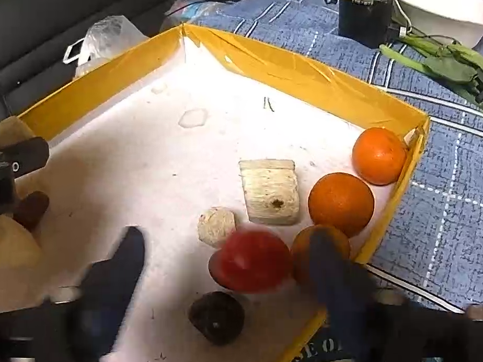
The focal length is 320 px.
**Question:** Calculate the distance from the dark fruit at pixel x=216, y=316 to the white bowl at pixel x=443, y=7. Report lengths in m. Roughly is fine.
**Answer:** 0.42 m

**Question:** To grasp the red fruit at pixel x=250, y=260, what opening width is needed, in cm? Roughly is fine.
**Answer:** 3 cm

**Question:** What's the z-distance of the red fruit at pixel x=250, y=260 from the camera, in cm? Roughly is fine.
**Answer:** 14 cm

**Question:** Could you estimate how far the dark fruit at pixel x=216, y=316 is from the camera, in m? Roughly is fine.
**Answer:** 0.13 m

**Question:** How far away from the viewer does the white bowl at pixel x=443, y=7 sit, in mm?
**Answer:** 308 mm

